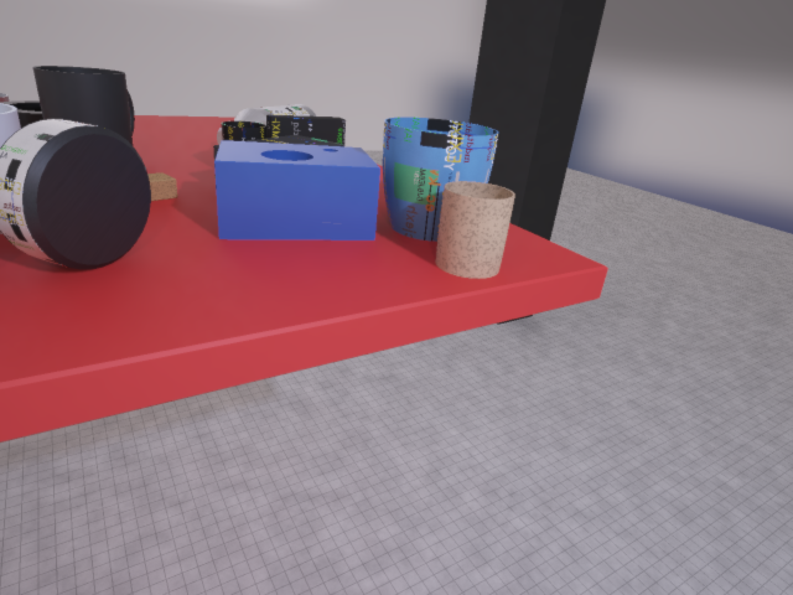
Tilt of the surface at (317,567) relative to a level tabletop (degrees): 0 degrees
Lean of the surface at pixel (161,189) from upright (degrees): 0 degrees
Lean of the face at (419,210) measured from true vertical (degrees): 12 degrees
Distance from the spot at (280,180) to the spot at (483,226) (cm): 15.1cm
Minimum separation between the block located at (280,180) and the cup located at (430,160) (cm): 0.9cm
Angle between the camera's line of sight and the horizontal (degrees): 26 degrees
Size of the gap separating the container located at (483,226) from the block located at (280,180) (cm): 5.5cm
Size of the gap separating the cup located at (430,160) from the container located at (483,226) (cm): 1.5cm
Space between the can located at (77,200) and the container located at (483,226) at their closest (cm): 19.5cm
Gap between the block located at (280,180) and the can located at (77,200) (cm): 4.3cm
